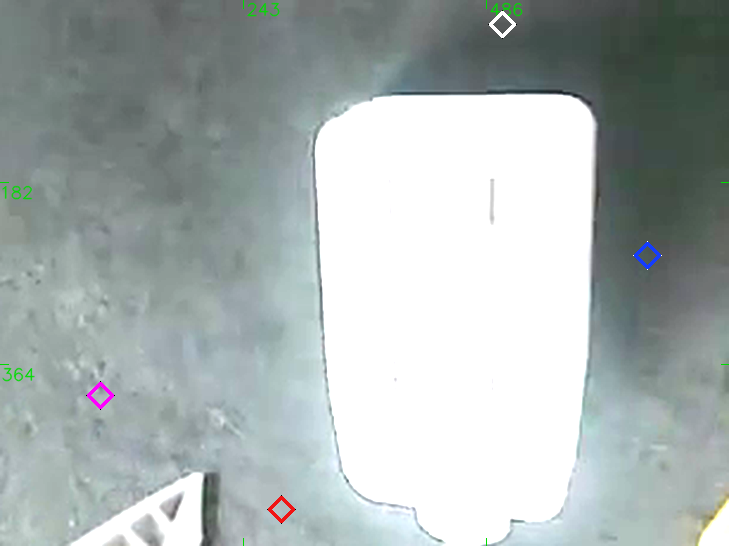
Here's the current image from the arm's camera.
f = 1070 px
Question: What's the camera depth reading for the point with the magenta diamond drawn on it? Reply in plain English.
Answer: About 0.210 m from the camera.

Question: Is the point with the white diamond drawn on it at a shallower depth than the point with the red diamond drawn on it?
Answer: Yes

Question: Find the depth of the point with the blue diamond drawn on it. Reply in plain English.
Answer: It's about 0.158 m away.

